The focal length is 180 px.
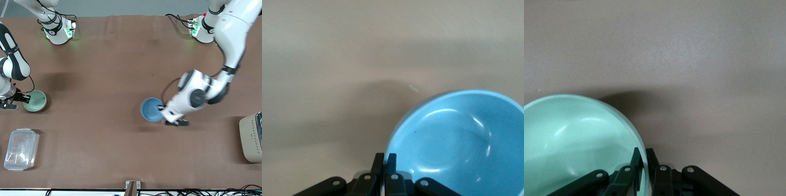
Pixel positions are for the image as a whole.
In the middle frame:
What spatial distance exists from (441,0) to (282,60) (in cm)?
19.5

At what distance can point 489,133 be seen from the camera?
175 millimetres

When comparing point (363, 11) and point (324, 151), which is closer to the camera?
point (363, 11)

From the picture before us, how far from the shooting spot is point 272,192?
0.804 ft

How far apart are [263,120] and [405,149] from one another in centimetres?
17.5

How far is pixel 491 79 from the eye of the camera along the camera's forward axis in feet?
0.816

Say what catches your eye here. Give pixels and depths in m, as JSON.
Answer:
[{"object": "bowl", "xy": [469, 150], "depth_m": 0.181}]

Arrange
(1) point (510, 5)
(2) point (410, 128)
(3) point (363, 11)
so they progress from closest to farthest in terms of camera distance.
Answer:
(2) point (410, 128), (3) point (363, 11), (1) point (510, 5)

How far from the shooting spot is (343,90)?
0.222 m

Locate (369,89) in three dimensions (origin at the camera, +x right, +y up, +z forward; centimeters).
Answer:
(-2.9, 1.1, 22.7)

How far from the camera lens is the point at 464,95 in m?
0.158

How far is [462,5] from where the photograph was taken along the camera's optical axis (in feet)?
0.709

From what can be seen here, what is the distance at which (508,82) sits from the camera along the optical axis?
0.253m

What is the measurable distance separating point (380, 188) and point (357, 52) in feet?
0.491

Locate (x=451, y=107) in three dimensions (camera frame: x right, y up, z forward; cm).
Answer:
(5.6, -0.9, 17.1)

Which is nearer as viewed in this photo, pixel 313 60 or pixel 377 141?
pixel 313 60

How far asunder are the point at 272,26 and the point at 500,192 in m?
0.281

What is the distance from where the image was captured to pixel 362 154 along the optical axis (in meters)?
0.250
